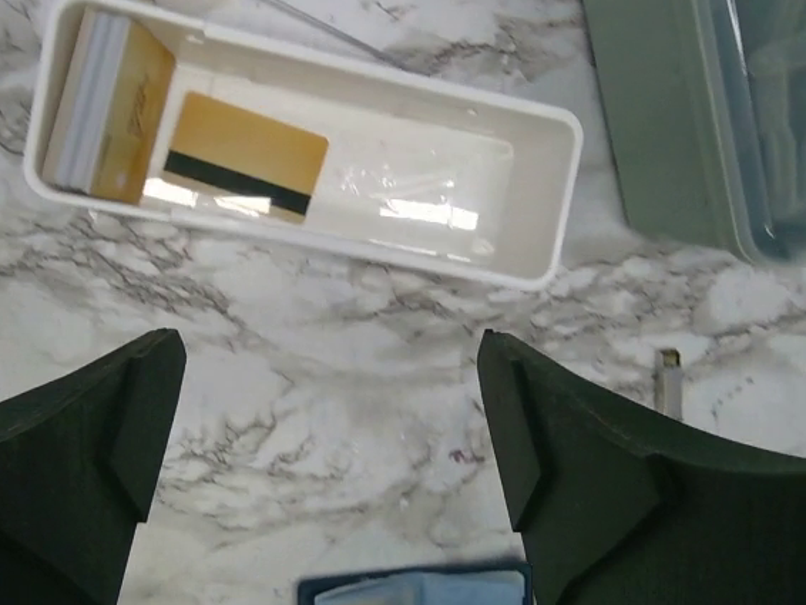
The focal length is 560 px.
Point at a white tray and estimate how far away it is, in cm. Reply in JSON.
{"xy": [520, 232], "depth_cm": 33.5}
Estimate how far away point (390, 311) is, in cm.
35.0
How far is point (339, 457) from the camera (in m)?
0.352
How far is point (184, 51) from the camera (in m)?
0.296
